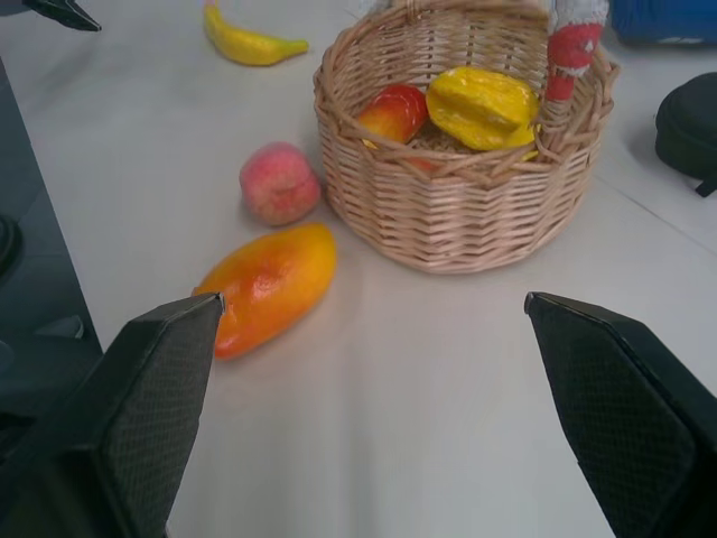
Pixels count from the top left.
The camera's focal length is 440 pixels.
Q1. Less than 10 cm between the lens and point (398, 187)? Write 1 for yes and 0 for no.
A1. 0

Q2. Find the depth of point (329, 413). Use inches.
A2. Roughly 10.6 in

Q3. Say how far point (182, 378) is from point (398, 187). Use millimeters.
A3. Roughly 202 mm

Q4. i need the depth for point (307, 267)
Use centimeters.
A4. Roughly 27.2 cm

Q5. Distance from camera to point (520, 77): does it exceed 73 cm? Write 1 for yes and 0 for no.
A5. 0

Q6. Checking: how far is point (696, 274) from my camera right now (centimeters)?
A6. Roughly 31.3 cm

